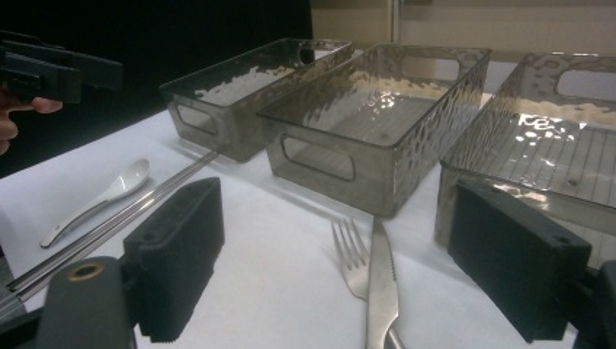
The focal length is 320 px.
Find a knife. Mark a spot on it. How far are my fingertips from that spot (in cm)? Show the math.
Where the fingertips would meet: pixel (332, 198), depth: about 11.2 cm
Knife: pixel (384, 284), depth: about 22.1 cm
Ahead = object depth - fingertip depth = 22.1 - 11.2 = 10.9 cm
Right of the fingertips: about 4.6 cm
Down from the fingertips: about 6.8 cm
Distance = sqrt(ahead^2 + right^2 + down^2) = sqrt(10.9^2 + 4.6^2 + 6.8^2) = 13.6 cm
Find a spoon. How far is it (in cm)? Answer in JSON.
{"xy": [130, 181], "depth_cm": 39.2}
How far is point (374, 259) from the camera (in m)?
0.241
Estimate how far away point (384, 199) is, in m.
0.267
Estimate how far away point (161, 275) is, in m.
0.070
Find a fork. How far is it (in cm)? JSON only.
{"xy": [353, 255], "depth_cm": 25.4}
